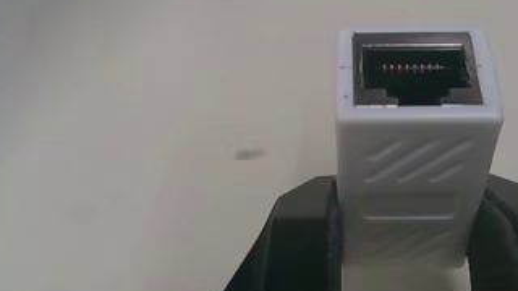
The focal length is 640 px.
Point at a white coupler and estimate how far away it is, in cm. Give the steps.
Location: (415, 136)
Opposite edges: (337, 147), (494, 147)
Size in pixels = 494 − 337 = 157 px
Actual size ≈ 2.0 cm
Distance from the camera = focal length × actual size / size in pixels = 640 × 2.0 / 157 = 8.2 cm
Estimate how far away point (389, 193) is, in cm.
8.8
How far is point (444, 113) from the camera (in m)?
0.079
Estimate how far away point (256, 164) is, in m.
0.128
